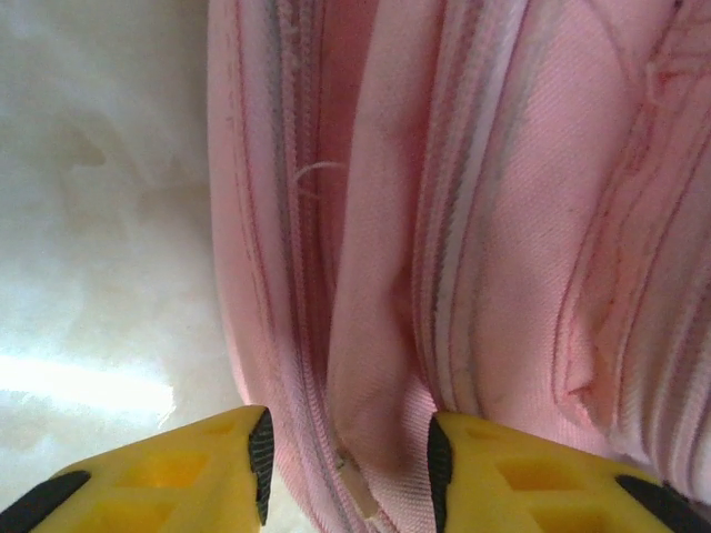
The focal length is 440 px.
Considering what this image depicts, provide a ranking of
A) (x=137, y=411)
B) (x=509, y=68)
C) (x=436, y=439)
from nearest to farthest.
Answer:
1. (x=509, y=68)
2. (x=436, y=439)
3. (x=137, y=411)

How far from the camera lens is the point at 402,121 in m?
0.074

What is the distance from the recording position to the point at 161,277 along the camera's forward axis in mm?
125

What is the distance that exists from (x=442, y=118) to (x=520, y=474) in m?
0.059

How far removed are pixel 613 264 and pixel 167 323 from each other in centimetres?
11.6

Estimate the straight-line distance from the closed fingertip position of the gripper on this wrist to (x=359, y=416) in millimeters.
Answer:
6

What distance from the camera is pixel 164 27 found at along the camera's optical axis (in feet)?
0.347

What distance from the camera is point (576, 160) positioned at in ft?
0.240

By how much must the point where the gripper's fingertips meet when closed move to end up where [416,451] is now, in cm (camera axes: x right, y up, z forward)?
(1.2, -0.4, -0.3)

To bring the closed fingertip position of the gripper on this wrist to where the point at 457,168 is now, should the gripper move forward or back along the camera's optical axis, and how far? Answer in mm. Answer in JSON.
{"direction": "back", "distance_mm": 22}

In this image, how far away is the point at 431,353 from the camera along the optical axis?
84mm

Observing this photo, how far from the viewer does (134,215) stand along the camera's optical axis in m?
0.116

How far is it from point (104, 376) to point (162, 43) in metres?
0.092

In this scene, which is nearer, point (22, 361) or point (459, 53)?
point (459, 53)

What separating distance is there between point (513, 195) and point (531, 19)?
0.085 ft

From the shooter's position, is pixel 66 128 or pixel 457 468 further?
pixel 66 128

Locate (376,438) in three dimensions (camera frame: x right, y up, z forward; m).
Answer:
(0.005, -0.035, 0.089)

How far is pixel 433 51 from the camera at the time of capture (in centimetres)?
7.0

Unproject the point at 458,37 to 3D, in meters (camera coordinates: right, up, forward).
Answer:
(0.016, 0.035, 0.065)

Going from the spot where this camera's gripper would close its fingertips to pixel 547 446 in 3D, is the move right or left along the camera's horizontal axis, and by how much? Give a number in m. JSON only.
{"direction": "right", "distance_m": 0.031}

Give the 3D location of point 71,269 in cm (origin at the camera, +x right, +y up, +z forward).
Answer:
(-7.2, -0.1, 11.1)

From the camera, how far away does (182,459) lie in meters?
0.073

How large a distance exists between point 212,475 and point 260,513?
0.085ft

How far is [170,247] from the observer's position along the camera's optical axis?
4.87 inches

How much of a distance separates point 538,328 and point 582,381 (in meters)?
0.016

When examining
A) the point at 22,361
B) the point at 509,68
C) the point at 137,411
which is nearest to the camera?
the point at 509,68
